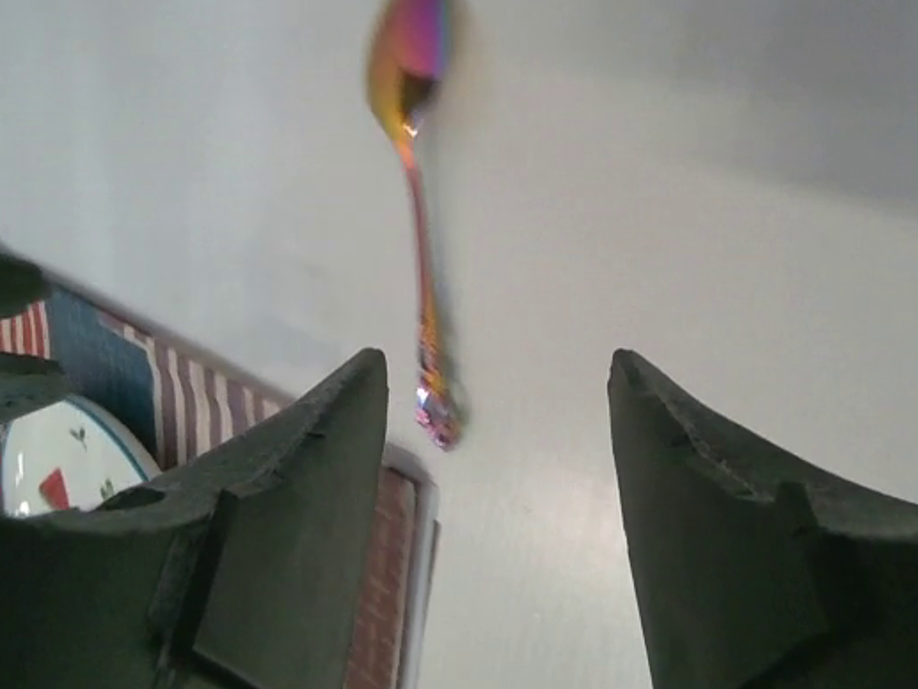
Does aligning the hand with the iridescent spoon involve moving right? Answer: No.
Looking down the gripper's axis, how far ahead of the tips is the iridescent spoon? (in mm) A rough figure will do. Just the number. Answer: 121
